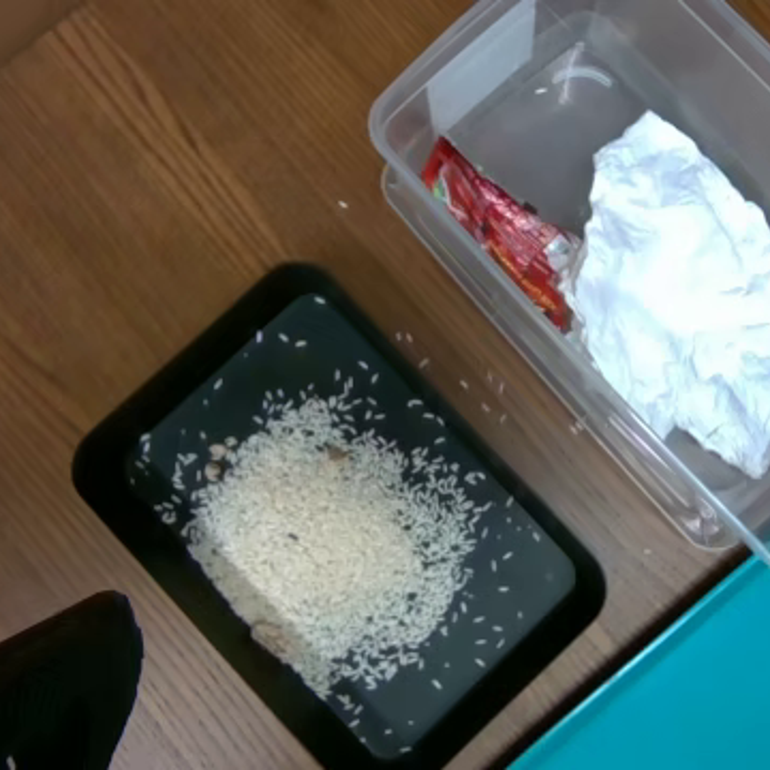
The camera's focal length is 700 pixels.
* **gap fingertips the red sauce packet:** 35.8 centimetres.
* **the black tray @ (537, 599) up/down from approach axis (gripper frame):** Down 23.1 centimetres.
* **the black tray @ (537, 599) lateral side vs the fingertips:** Right.
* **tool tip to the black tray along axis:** 25.4 centimetres.
